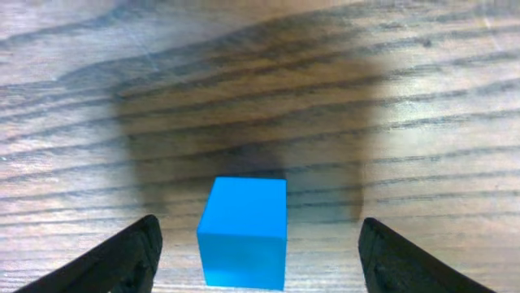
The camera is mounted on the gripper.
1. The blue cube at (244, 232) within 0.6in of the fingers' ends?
no
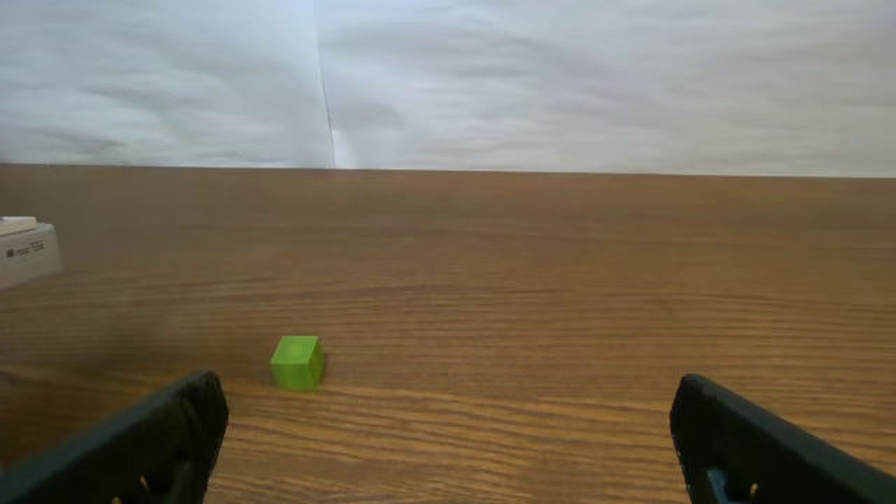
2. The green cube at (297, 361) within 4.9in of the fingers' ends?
no
